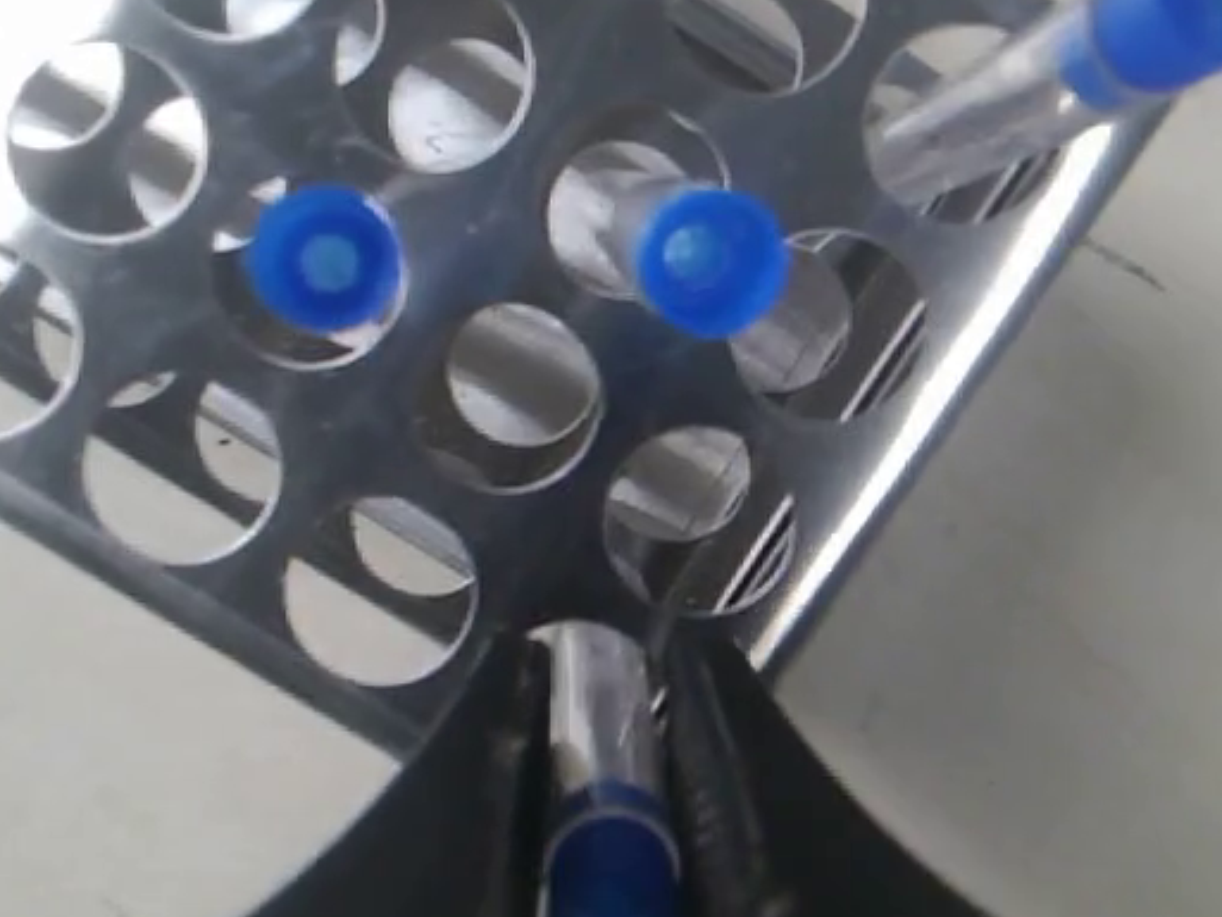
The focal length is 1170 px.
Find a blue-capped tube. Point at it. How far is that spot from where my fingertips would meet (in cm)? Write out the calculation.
Where the fingertips would meet: at (613, 719), depth ≈ 12.0 cm
Blue-capped tube: at (1196, 5), depth ≈ 9.5 cm
Forward = object depth - fingertip depth = 9.5 - 12.0 = -2.5 cm
Right of the fingertips ≈ 4.7 cm
Down from the fingertips ≈ -6.4 cm
Distance = sqrt(forward^2 + right^2 + down^2) = sqrt((-2.5)^2 + 4.7^2 + (-6.4)^2) = 8.3 cm
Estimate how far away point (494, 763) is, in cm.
8.9
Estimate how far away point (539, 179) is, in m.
0.130
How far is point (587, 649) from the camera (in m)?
0.123
